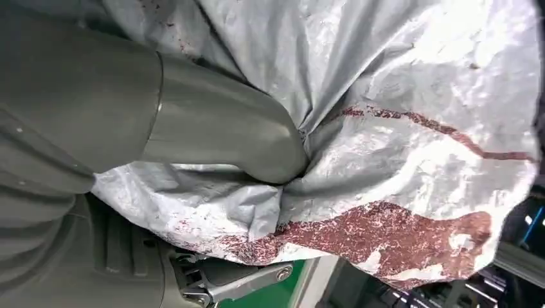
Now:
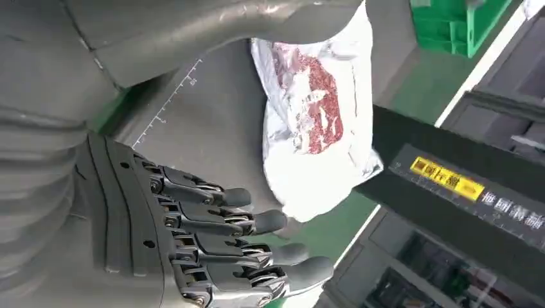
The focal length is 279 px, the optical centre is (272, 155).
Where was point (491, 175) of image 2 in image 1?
out of view
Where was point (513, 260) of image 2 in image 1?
out of view
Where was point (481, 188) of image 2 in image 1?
out of view
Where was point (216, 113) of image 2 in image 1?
out of view
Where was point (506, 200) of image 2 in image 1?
out of view
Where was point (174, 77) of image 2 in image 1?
out of view
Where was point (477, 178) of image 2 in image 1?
out of view
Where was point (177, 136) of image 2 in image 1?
out of view
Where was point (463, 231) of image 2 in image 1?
out of view
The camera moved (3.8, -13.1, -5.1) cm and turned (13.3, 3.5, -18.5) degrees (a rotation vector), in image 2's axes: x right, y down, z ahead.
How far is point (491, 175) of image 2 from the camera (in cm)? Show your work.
Same point in image 1: out of view, so can't triangulate
Depth by eye: about 36.6 cm
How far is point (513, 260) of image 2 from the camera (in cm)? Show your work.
Same point in image 1: out of view, so can't triangulate
Depth by eye: about 32.1 cm
